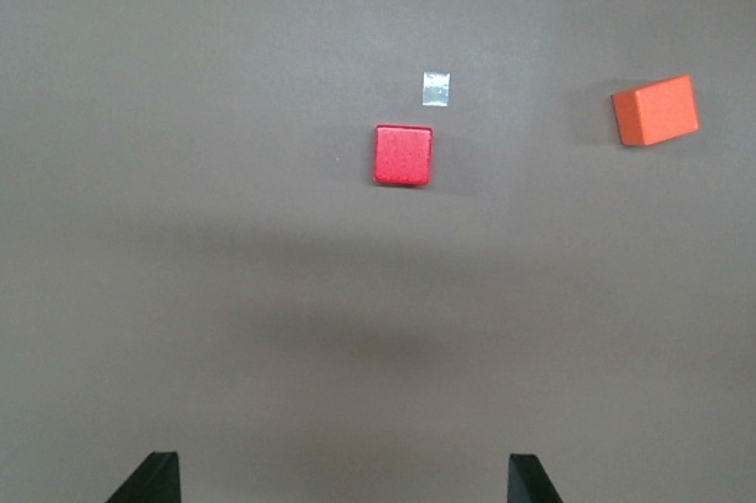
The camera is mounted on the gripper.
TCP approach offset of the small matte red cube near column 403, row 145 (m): 0.329
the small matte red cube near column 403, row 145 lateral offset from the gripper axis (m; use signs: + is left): -0.029
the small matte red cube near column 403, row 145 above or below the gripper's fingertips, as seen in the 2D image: above
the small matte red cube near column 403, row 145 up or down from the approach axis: up
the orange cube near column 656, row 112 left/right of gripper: right
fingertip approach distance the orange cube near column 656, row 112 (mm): 332
